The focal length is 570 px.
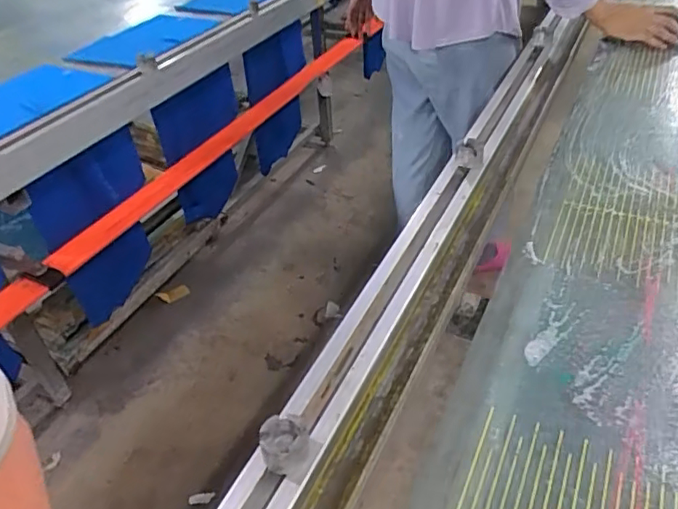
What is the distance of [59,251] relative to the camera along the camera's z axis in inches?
44.43

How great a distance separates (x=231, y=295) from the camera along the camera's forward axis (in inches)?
69.22

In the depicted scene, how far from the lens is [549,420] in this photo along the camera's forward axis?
0.499 meters

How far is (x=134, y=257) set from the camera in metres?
1.297

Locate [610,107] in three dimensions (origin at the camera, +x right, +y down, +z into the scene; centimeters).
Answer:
(43.3, -23.4, 90.8)

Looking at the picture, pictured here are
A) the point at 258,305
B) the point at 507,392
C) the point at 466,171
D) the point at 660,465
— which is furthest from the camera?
the point at 258,305

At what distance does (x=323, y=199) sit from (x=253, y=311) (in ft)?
1.701

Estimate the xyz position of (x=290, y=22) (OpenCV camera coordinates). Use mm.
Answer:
(-132, -624, 1538)

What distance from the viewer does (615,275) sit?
24.85 inches

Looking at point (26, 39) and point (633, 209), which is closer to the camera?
point (633, 209)

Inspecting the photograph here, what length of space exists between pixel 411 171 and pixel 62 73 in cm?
85.0

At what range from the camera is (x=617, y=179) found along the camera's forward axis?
769 mm

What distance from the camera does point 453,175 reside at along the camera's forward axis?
757mm

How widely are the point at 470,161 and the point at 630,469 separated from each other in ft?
1.398

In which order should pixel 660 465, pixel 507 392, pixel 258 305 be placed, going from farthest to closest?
pixel 258 305 > pixel 507 392 > pixel 660 465

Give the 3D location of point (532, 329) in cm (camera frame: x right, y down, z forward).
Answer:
(19.8, 7.7, 58.2)

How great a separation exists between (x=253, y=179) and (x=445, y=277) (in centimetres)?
147.1

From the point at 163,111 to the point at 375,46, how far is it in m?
0.744

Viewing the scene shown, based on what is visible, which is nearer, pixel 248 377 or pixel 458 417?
pixel 458 417

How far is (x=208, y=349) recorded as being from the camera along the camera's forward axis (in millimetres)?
1562

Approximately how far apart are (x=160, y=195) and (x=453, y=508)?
1.072 meters

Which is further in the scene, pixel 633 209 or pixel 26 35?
pixel 26 35

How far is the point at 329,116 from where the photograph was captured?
2113 millimetres
